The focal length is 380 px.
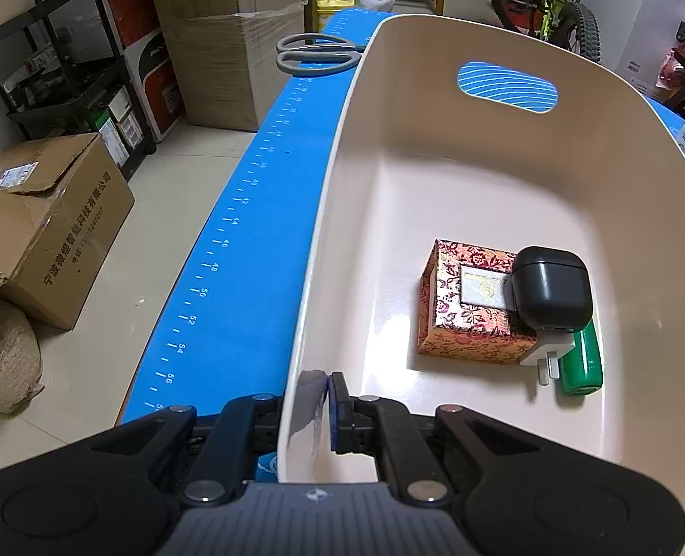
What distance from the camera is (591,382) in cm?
18.6

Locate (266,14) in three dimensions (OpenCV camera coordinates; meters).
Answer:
(-0.176, -0.659, 0.762)

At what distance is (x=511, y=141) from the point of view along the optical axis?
0.275 meters

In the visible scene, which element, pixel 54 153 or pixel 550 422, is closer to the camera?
pixel 550 422

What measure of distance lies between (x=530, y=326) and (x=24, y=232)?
0.792 metres

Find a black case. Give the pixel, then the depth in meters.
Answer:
(551, 294), 0.168 meters

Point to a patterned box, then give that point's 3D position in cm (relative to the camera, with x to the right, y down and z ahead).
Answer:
[464,309], at (6.3, 1.6, 18.7)

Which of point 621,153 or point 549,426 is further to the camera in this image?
point 621,153

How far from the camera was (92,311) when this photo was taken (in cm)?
70.8

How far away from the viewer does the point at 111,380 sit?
636 millimetres

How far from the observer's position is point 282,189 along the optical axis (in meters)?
0.278

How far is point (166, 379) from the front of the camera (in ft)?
0.662

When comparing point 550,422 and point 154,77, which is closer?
point 550,422

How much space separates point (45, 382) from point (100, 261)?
0.315m

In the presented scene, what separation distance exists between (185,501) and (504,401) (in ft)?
0.643

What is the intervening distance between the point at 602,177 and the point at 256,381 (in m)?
0.297

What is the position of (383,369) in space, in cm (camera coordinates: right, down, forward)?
(2.4, 5.1, 20.9)

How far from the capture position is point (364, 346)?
0.213 metres

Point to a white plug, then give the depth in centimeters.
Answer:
(546,357), 19.3 centimeters

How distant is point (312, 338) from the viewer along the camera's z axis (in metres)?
0.109

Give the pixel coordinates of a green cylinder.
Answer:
(584, 360)
